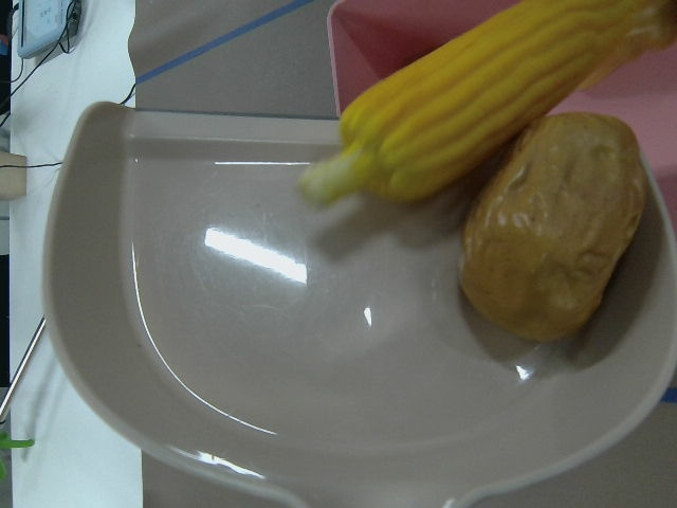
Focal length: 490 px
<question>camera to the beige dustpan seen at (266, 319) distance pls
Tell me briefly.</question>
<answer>Close to 0.208m.</answer>
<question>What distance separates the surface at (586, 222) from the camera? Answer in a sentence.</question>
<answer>Its depth is about 0.164m.</answer>
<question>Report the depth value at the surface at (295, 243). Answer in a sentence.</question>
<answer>The surface at (295, 243) sits about 0.220m away.</answer>
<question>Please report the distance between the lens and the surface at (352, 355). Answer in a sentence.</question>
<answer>The camera is 0.205m from the surface at (352, 355).</answer>
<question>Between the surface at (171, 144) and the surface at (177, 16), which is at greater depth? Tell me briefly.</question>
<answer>The surface at (177, 16).</answer>
